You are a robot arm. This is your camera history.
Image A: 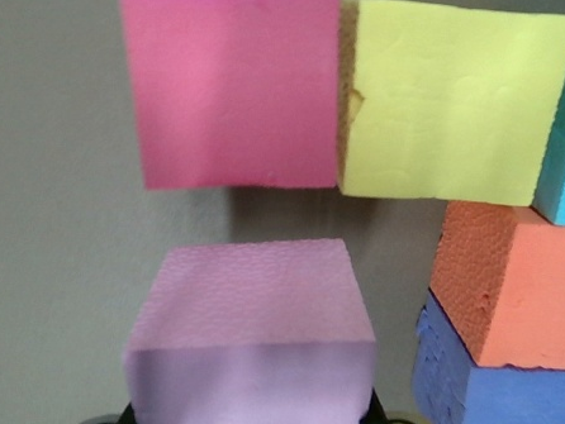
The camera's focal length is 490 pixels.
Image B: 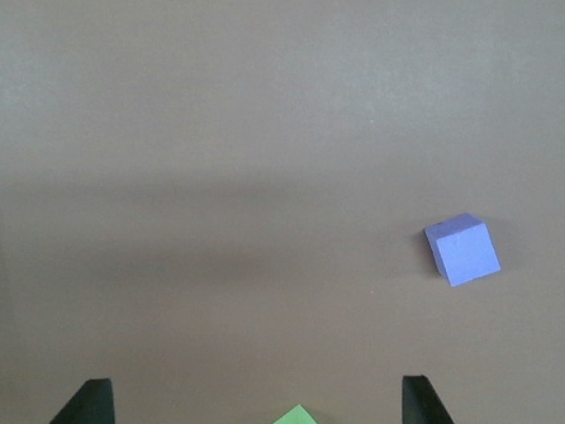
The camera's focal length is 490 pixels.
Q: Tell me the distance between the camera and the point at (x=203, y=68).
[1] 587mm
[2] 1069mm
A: [1]
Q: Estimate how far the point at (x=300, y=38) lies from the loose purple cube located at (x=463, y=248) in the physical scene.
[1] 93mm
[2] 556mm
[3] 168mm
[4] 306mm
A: [4]
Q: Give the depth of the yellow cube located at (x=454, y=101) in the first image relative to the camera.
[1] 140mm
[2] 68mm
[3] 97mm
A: [1]
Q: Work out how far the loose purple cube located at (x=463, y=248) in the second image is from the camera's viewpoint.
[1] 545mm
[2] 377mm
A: [1]
